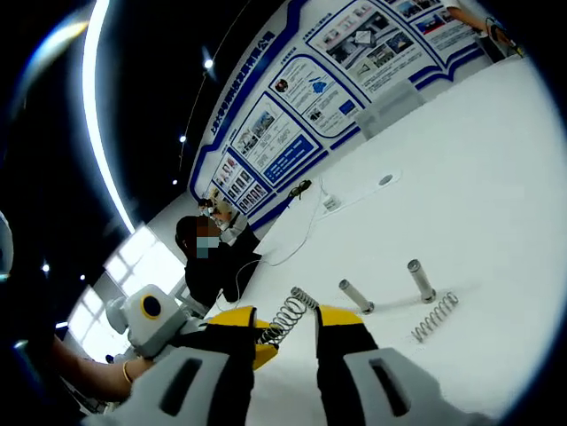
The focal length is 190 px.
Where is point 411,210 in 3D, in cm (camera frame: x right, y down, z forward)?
(20.3, -1.4, 25.4)

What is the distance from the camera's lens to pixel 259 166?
2.905 meters

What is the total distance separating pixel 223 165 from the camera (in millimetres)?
3268

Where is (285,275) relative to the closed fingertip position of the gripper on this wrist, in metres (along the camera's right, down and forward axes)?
(-0.007, 0.074, 0.313)

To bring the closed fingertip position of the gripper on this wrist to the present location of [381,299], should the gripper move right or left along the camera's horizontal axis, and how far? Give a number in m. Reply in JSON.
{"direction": "right", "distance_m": 0.108}

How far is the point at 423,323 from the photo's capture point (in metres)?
0.118

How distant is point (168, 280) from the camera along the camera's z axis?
144.72 inches

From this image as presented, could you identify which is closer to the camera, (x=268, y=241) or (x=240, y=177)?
(x=268, y=241)

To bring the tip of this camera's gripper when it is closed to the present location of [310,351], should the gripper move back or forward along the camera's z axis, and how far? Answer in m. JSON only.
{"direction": "forward", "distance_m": 0.071}

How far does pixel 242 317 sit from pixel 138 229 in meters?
5.078

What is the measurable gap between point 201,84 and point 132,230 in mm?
3397

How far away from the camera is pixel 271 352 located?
10.8 centimetres

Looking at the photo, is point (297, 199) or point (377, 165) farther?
point (297, 199)

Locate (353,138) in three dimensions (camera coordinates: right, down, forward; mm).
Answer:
(782, -950, 1957)

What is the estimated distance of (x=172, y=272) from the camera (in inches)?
149.39

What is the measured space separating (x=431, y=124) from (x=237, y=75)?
8.357ft

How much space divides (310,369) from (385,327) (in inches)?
4.07

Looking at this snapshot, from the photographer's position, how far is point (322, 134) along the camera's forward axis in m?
2.089

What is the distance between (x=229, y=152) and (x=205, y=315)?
2.681m

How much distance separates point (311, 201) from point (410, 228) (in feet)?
1.901

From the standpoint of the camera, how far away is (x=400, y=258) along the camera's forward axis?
0.209 meters

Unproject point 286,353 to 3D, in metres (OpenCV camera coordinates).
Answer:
(0.000, 0.196, 0.221)

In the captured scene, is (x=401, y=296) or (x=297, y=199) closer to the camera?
(x=401, y=296)

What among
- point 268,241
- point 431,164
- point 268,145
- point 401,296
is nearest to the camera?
point 401,296

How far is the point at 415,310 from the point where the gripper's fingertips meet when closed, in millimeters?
129

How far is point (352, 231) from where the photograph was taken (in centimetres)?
36.0

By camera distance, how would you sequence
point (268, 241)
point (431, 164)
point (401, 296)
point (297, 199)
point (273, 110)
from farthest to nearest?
point (273, 110)
point (297, 199)
point (268, 241)
point (431, 164)
point (401, 296)
